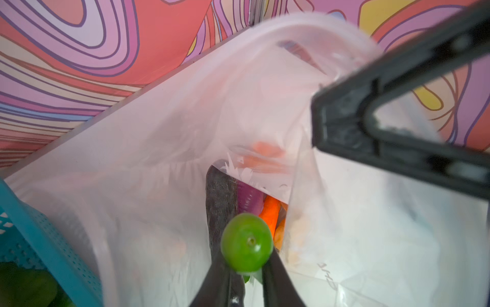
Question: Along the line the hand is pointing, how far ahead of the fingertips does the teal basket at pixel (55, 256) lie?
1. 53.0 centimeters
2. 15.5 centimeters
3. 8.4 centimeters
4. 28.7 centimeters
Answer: 3.

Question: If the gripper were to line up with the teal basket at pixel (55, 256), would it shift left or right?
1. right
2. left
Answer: 2.

